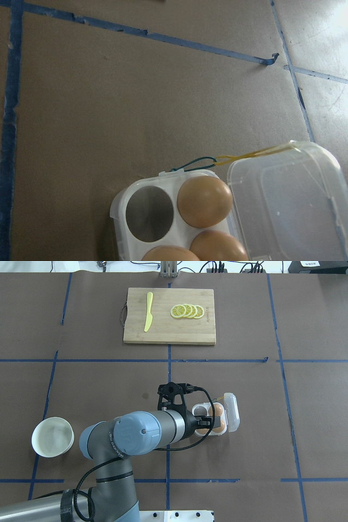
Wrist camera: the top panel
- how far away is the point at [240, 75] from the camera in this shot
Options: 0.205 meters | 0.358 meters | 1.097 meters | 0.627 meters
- 0.358 meters
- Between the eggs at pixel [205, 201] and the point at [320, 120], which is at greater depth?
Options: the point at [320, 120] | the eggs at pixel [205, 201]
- the point at [320, 120]
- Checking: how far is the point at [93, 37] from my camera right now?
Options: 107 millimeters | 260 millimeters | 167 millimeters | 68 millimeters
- 260 millimeters
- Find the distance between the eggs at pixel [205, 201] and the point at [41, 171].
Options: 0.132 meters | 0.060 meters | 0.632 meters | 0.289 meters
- 0.132 meters
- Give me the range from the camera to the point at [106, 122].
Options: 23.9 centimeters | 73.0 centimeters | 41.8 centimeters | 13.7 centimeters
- 23.9 centimeters
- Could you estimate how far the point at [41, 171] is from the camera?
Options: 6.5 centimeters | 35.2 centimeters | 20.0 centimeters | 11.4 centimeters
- 20.0 centimeters
